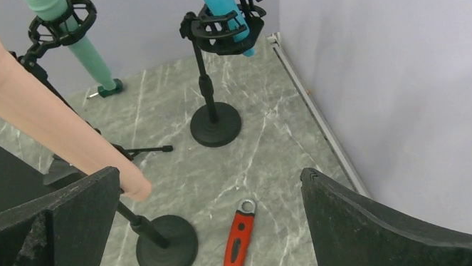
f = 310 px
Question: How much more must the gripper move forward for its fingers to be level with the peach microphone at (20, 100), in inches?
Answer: 2.3 inches.

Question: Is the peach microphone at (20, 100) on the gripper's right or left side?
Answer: Left.

